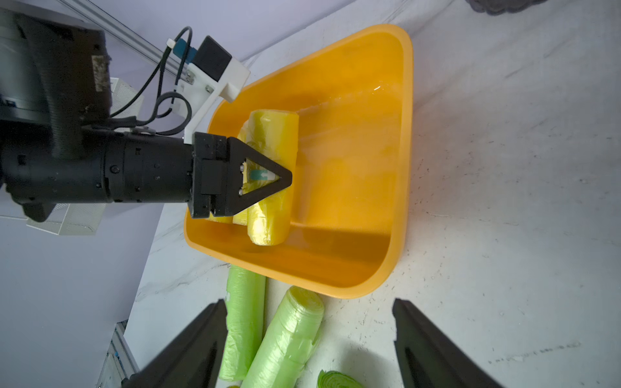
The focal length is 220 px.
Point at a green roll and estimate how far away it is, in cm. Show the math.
Location: (292, 334)
Edge pixels: (265, 334), (310, 355)
Apparent size = sqrt((310 - 265)^2 + (355 - 334)^2) = 50 px
Actual size: about 5.2 cm
Depth = focal length * actual size / apparent size = 220 * 5.2 / 50 = 22.9 cm
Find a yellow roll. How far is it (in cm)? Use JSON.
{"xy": [272, 125], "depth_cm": 25.8}
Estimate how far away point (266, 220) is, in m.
0.265
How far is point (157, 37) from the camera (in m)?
0.574
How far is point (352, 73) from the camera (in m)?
0.275
